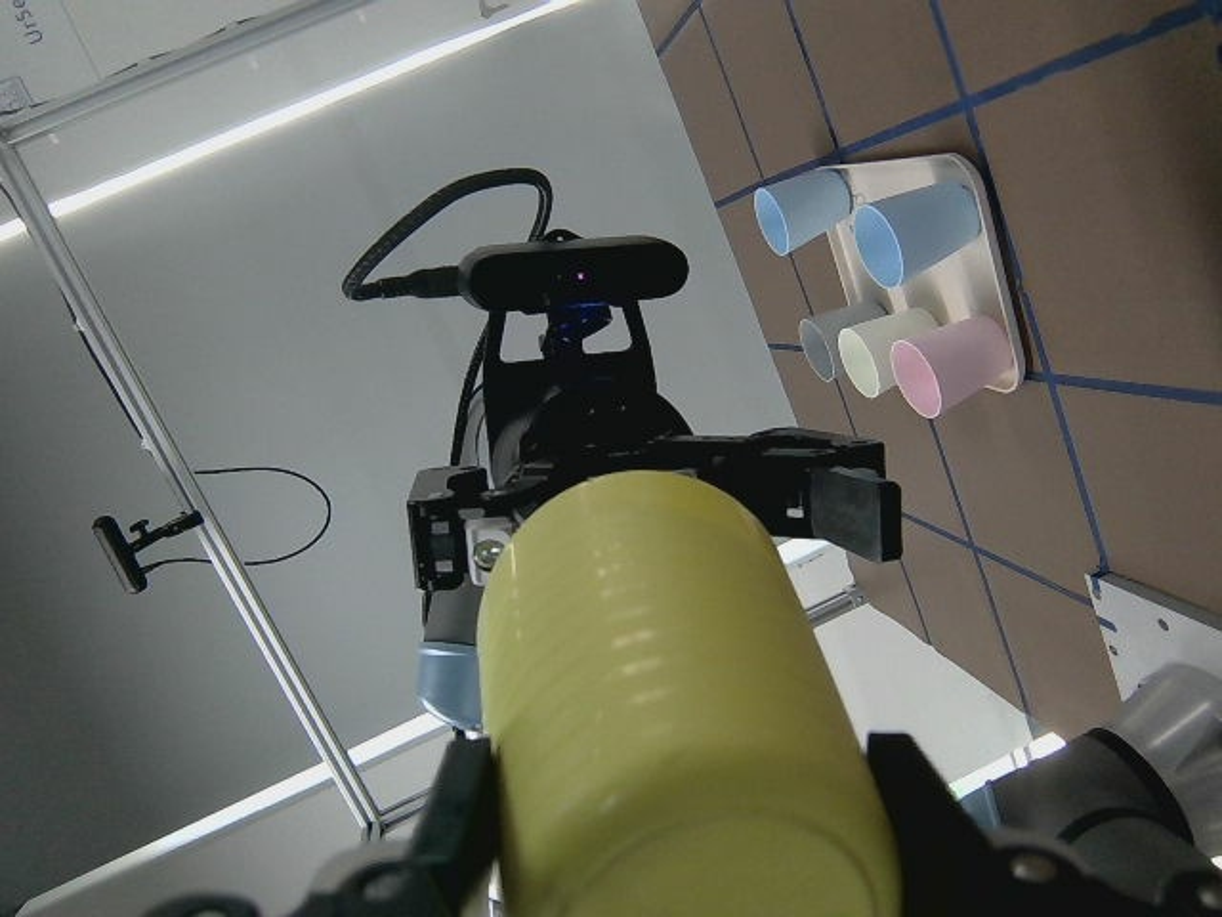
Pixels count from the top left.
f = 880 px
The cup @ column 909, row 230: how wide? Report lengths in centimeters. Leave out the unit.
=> 6.6
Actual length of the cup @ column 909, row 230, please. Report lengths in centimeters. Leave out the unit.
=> 10.2
